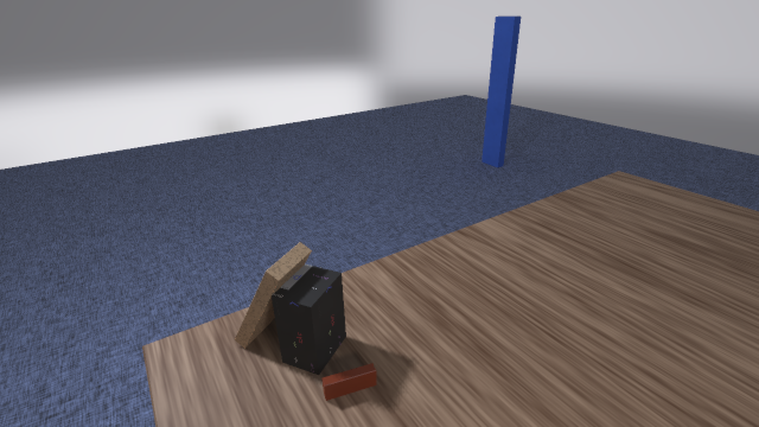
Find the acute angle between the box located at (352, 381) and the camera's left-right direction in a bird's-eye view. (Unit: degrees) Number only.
20
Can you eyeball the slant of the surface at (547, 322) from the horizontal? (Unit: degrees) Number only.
0
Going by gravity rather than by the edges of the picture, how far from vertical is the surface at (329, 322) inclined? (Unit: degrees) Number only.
0
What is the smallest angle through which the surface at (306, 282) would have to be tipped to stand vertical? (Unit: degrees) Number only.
90
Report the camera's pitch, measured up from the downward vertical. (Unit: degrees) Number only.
64
